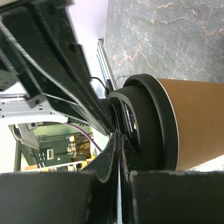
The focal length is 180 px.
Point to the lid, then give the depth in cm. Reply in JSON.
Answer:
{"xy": [146, 121], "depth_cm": 11.0}

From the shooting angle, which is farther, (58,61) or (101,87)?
(101,87)

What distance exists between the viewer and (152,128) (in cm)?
10.9

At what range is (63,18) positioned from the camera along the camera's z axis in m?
0.156

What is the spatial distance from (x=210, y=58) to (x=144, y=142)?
5.50 inches

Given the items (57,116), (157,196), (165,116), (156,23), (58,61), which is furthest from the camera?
(57,116)

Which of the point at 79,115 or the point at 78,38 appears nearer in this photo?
the point at 79,115

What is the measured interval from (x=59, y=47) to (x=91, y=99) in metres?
0.051

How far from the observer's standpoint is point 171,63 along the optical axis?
10.25 inches

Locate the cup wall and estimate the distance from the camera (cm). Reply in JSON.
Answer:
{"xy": [206, 124], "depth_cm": 11.4}

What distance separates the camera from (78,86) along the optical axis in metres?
0.160

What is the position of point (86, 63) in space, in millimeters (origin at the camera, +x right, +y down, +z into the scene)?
(-23, -44, 168)

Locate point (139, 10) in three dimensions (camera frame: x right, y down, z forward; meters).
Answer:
(0.053, -0.194, 0.343)

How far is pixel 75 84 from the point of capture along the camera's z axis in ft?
0.526

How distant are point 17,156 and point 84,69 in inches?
172.80

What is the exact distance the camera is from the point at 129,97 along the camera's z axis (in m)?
0.121

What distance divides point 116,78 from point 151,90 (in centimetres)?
43.2

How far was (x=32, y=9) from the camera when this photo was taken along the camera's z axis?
0.146 m

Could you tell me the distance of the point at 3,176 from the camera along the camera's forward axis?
3.5 cm
